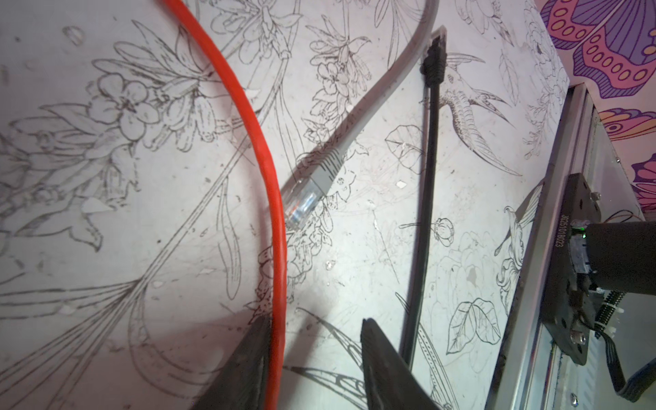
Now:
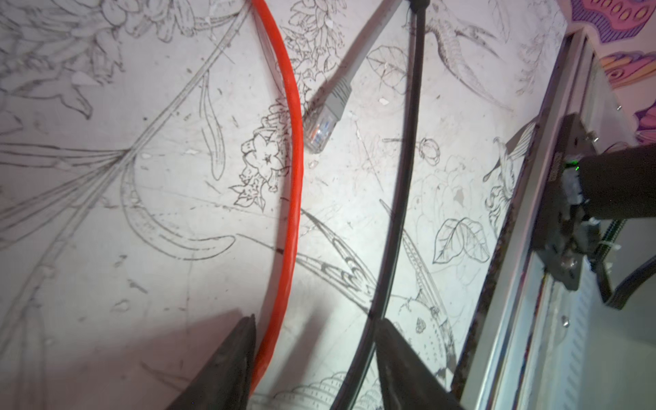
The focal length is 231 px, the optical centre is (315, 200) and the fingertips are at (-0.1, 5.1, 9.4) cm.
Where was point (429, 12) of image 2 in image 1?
[445, 84]
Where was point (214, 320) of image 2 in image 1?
out of view
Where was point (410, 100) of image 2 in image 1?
[425, 178]
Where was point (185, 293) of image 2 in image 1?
out of view
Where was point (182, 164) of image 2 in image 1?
[196, 287]
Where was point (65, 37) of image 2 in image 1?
[78, 161]
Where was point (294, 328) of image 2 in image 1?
out of view
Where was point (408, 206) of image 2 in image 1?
[423, 295]
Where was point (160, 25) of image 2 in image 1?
[180, 133]
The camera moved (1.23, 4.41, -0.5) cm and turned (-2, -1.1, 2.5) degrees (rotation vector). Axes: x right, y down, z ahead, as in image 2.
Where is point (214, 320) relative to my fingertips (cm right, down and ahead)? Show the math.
Match in image 1: out of view, so can't triangulate
Depth by eye ≈ 9.4 cm
Right of the camera ≈ -4.1 cm
Down from the camera ≈ 4.6 cm
Offset = (right, down, depth) - fingertips = (-4.1, 4.6, 9.4) - (-0.1, 5.1, 9.4) = (-4.0, -0.5, 0.0) cm
Is that point where the fingertips would close? maybe
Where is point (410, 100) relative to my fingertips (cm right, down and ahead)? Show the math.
Match in image 1: (425, 178)
Lens distortion: small, but non-square pixels can throw off triangulation
Depth by eye ≈ 16.0 cm
Right of the camera ≈ 6.6 cm
Down from the camera ≈ -6.5 cm
Offset = (right, down, depth) - fingertips = (6.6, -6.5, 16.0) - (-0.1, 5.1, 9.4) = (6.7, -11.6, 6.6) cm
Is that point where the fingertips would close? no
